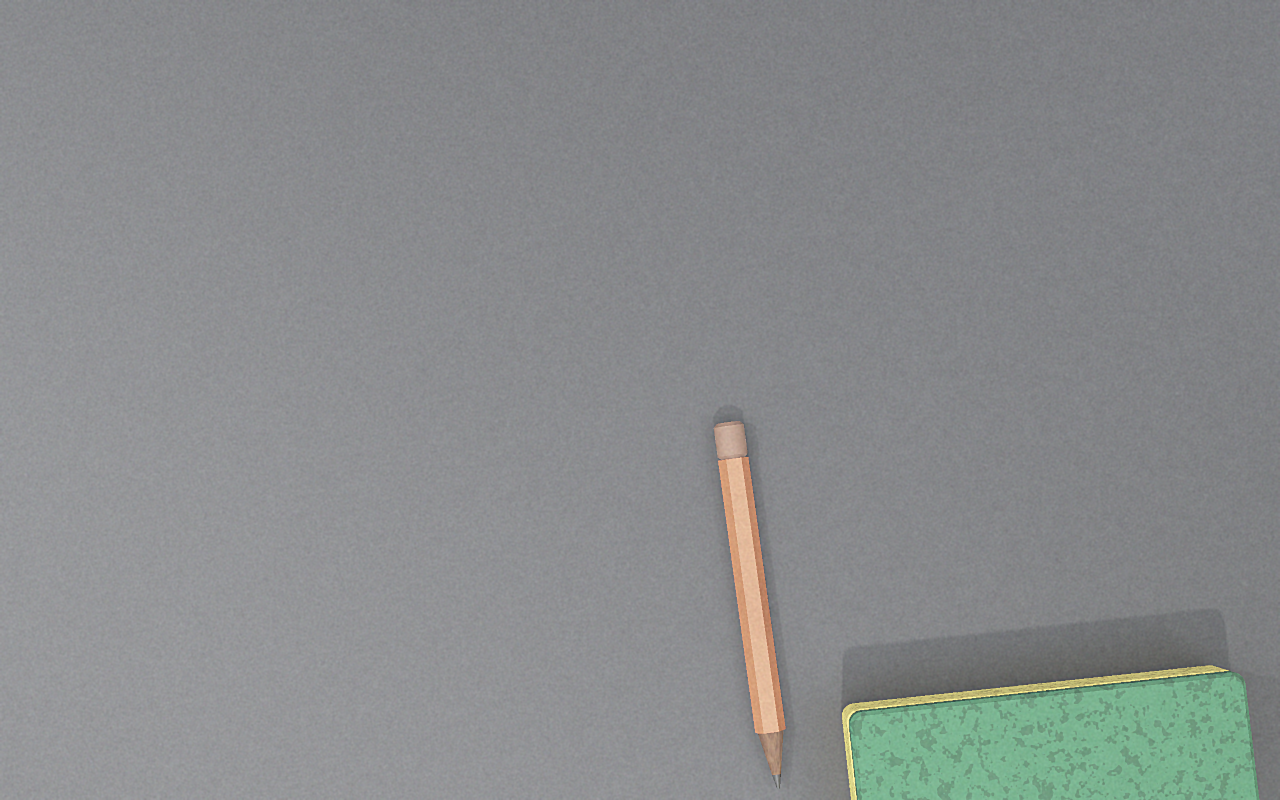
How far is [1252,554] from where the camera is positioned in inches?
21.70

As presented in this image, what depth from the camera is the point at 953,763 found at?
1.722 feet

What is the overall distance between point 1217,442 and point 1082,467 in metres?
0.037

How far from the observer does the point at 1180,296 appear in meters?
0.555

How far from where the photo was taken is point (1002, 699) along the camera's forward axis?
1.725 feet

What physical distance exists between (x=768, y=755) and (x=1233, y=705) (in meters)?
0.122

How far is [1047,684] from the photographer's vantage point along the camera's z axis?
21.39 inches

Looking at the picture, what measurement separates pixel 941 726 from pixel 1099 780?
0.043 metres

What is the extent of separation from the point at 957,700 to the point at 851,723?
0.029 meters

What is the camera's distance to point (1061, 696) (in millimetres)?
526

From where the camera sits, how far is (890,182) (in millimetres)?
556

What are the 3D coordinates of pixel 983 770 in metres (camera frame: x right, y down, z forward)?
(0.089, 0.096, 0.525)

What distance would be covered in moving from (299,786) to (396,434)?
3.88 inches

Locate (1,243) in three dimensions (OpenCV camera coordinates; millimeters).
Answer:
(-175, -43, 556)

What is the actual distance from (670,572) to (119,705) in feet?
0.504

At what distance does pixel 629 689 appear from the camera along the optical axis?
550mm

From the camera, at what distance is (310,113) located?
557 mm

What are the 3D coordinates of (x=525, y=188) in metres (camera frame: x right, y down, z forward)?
(-0.031, -0.058, 0.556)
